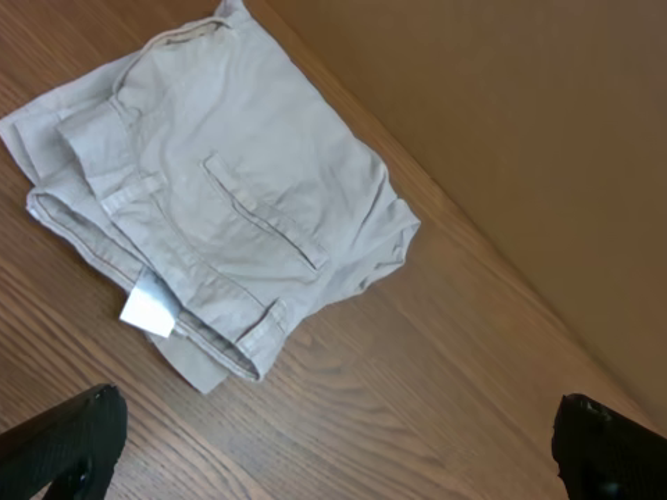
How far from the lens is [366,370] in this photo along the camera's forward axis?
1.442 ft

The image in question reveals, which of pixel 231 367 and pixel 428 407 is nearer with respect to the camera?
pixel 231 367

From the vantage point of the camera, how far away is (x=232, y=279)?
1.146ft

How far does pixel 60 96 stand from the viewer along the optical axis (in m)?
0.36

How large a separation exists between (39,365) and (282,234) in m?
0.20

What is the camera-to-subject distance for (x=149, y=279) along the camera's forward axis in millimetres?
329

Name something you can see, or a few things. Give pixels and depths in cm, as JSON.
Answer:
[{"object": "small white label", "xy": [152, 309], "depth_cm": 32.5}]

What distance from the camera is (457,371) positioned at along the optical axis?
49.0 cm

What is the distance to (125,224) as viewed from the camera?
1.069 feet

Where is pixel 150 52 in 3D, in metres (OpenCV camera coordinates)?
(-0.141, -0.153, 0.349)

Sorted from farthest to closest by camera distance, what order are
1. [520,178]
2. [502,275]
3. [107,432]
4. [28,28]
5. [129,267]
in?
1. [502,275]
2. [520,178]
3. [28,28]
4. [129,267]
5. [107,432]

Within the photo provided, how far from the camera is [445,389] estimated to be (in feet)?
1.56

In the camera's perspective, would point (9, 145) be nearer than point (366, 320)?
Yes

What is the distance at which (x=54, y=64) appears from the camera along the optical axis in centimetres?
38.6

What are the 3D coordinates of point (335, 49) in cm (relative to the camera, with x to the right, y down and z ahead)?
(0.3, -22.3, 50.2)

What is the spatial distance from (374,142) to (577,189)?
22.3 cm

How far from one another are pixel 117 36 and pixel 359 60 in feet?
0.79

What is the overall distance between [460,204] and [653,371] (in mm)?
328
